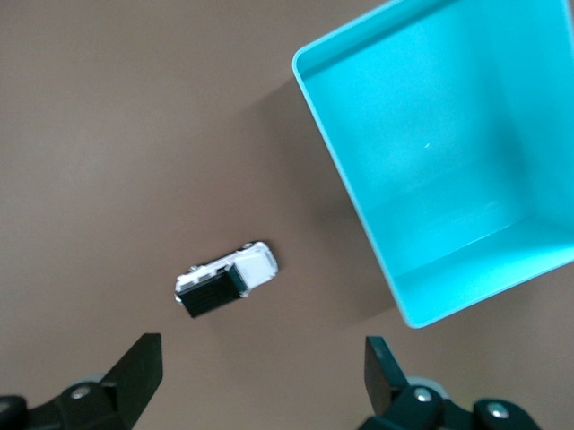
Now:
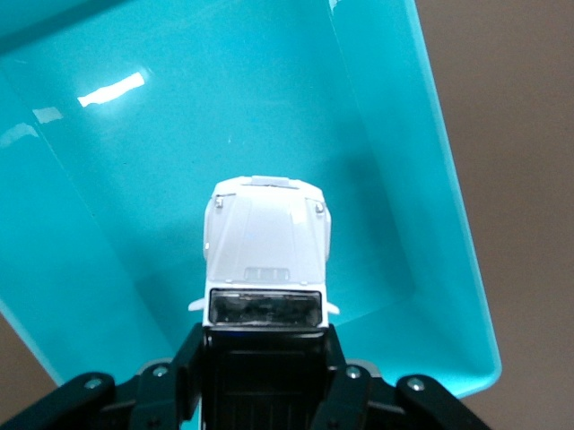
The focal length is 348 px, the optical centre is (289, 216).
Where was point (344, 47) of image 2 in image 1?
[500, 55]
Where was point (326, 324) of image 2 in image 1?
moved
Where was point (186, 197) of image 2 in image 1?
[398, 155]
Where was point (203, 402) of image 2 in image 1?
moved
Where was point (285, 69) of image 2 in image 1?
[462, 72]
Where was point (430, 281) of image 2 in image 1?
[557, 195]
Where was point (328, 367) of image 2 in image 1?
on the gripper
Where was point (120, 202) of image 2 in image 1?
[359, 162]
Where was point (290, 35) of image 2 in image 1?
[465, 52]
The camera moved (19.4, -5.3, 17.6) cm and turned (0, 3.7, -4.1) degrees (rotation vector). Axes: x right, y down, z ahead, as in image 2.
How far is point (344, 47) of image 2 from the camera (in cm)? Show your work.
Same point in image 1: (500, 55)
Lens distortion: small
With the camera's turn undone = (500, 55) rotated by (0, -3.7, 4.1) degrees = (481, 75)
Parallax in x = 481 - 344 = 137 px
Pixels from centre = 481 - 289 = 192 px
Depth = (focal length × move right - pixels from centre × move ahead) / parallax = (348 × 19.4 - 192 × 17.6) / 137 = (6751.2 - 3379.2) / 137 = 3372 / 137 = 24.6 cm
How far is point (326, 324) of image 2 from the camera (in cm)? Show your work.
Same point in image 1: it moved, so can't triangulate
Depth by eye ≈ 13.1 cm
